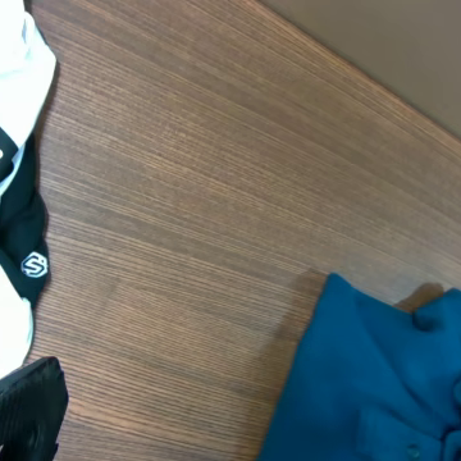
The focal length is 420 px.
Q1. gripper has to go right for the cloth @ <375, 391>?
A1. Yes.

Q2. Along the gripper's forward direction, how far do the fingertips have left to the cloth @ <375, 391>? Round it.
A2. About 7 in.

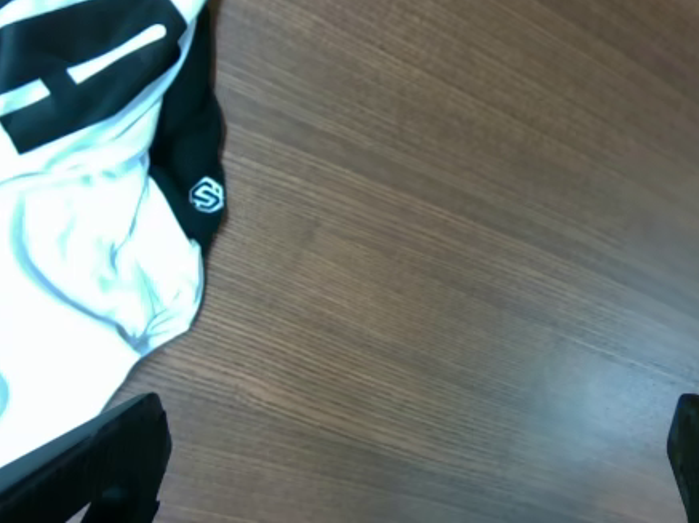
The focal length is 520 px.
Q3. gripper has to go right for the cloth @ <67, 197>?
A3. No.

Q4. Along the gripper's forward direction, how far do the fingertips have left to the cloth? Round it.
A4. About 5 in.

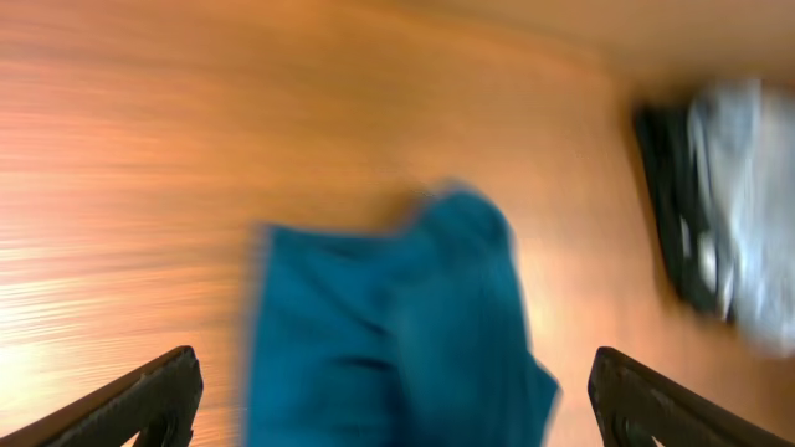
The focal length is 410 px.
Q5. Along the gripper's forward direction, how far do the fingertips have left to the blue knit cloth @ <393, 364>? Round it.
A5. About 5 in.

